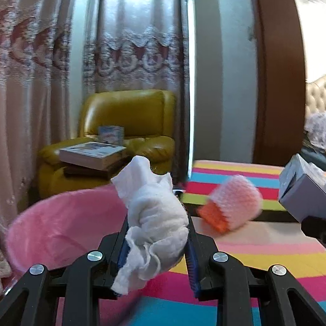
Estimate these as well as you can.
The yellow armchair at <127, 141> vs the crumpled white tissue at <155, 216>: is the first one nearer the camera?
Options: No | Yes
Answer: No
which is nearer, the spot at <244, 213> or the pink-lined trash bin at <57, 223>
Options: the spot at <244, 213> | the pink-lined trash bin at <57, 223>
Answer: the spot at <244, 213>
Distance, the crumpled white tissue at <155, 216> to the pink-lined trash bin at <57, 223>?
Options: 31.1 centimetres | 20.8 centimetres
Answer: 31.1 centimetres
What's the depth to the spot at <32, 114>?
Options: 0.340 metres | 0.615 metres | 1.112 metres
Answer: 1.112 metres
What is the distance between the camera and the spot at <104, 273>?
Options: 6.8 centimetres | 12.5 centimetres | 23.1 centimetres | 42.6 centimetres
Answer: 6.8 centimetres
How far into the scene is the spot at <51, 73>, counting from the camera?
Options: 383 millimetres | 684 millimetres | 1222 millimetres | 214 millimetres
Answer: 1222 millimetres
